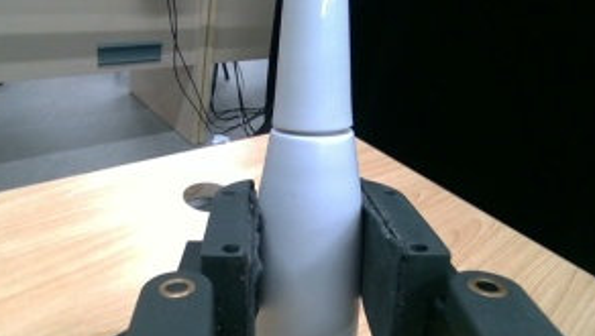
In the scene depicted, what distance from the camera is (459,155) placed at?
887mm

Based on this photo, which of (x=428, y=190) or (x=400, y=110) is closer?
(x=428, y=190)

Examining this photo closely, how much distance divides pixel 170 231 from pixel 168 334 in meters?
0.315

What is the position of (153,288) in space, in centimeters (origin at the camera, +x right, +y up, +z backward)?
(-2.3, -1.9, -6.8)

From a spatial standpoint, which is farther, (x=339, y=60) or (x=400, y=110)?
(x=400, y=110)

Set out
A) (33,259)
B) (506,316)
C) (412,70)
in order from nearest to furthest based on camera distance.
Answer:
(506,316), (33,259), (412,70)

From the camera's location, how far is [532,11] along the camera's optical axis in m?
0.744

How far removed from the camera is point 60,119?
1631 millimetres

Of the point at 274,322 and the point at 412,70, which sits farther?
the point at 412,70

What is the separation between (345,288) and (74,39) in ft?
4.452

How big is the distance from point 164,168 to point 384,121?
67.1 cm

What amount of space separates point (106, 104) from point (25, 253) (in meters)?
1.651

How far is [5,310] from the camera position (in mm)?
261

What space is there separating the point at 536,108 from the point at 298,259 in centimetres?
78.6

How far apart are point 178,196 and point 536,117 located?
0.630 m

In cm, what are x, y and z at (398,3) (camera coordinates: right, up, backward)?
(20.0, 33.1, -93.3)

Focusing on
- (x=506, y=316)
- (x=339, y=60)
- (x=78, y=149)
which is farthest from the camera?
(x=78, y=149)

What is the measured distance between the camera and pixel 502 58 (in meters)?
0.795

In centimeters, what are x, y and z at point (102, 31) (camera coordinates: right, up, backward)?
(-56.9, 39.8, -126.7)

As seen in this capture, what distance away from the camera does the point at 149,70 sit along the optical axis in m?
1.782

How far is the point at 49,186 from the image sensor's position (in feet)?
1.231

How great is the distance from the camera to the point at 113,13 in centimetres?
126.4

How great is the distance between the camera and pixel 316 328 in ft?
0.312
